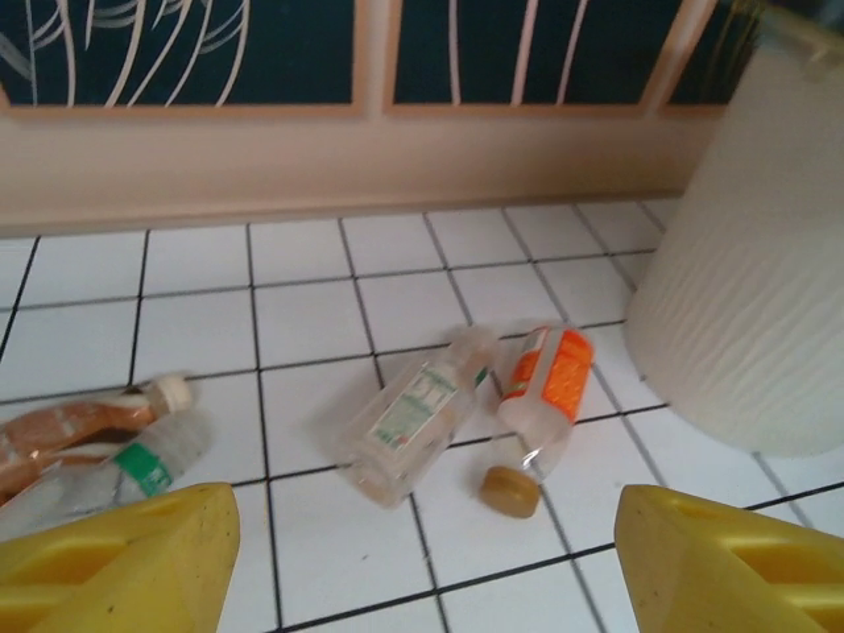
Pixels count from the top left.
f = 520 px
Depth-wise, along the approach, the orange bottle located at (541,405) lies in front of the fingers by 24.7 cm.
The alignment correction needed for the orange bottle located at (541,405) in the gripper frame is 8.7 cm right and 15.4 cm down.
